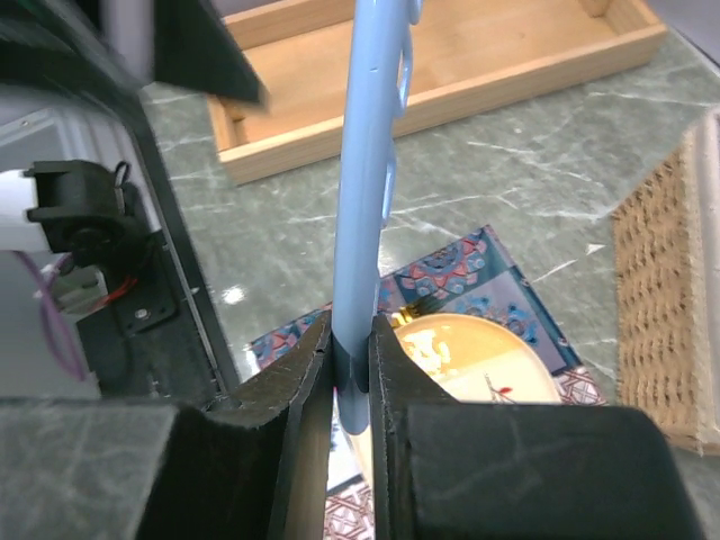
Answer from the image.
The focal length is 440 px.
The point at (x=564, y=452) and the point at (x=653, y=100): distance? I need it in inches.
approximately 26.8 inches
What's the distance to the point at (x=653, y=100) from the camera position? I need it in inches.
approximately 22.3 inches
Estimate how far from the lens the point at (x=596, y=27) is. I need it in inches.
approximately 23.9 inches
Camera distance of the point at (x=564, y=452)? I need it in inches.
approximately 1.2 inches
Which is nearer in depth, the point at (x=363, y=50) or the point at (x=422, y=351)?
the point at (x=363, y=50)
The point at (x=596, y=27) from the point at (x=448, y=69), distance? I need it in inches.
approximately 8.6 inches
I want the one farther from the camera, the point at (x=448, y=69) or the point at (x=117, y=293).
the point at (x=448, y=69)
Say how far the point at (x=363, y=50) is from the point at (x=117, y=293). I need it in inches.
approximately 19.9 inches
